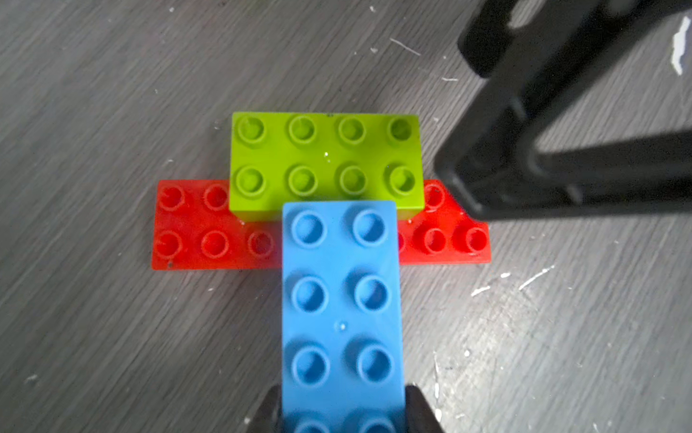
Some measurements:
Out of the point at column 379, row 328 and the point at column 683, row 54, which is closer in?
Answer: the point at column 379, row 328
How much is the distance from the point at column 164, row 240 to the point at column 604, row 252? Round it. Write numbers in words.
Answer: nineteen centimetres
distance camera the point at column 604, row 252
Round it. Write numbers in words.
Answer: fifteen centimetres
